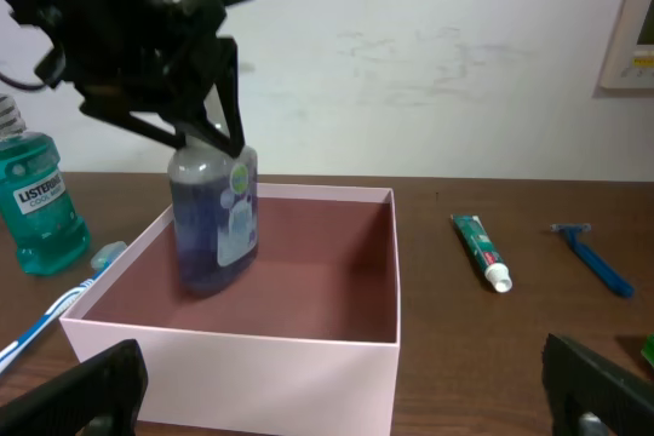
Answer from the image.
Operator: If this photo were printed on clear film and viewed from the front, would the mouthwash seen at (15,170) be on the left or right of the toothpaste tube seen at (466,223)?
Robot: left
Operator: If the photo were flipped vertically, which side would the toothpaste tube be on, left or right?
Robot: right
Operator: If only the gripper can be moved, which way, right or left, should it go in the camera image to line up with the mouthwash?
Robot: left
